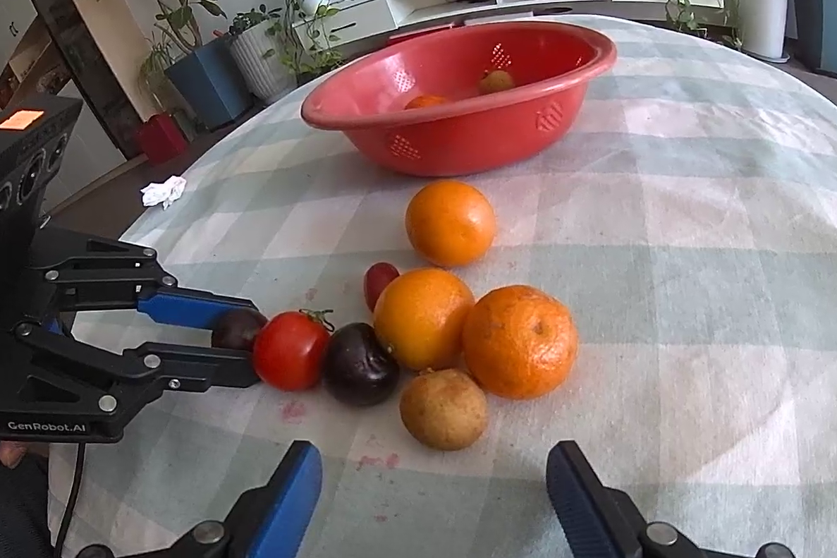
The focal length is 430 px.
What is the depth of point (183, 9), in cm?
159.5
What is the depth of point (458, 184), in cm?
17.6
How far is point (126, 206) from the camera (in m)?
2.036
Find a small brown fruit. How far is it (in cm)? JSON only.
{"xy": [444, 408], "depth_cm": 12.8}
